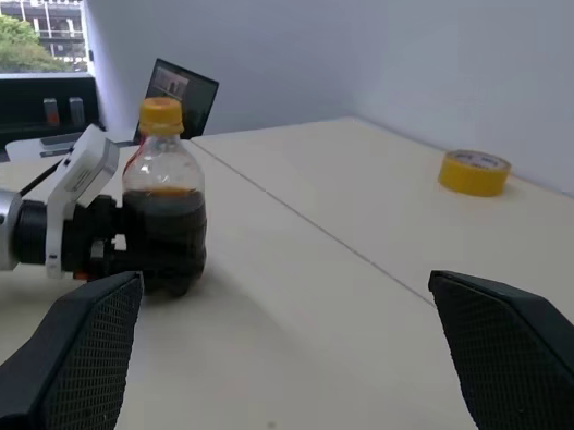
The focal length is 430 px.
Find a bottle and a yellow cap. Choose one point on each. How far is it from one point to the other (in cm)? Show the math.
Bottle: at (162, 177), depth ≈ 31.3 cm
Yellow cap: at (159, 112), depth ≈ 29.6 cm
Difference across the image ≈ 4.3 cm
Depth difference = 31.3 - 29.6 = 1.7 cm
Total distance = √(difference across the image² + depth difference²) = √(4.3² + 1.7²) = 4.6 cm
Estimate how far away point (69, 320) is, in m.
0.072
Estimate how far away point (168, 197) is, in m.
0.315
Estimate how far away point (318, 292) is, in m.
0.372
